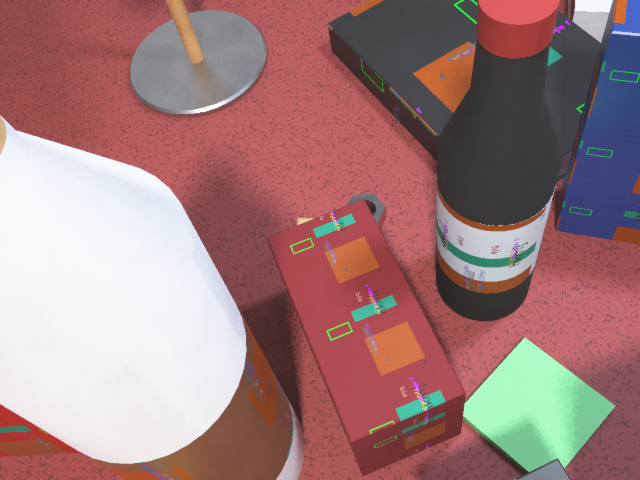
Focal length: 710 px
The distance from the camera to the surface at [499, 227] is 35.1 cm.
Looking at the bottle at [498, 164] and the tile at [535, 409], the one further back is the tile.
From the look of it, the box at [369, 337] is 37.2 cm from the camera.
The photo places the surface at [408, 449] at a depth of 39.7 cm.
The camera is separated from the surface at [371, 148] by 53.1 cm.
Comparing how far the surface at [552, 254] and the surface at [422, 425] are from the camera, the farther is the surface at [552, 254].
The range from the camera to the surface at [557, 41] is 52.0 cm.
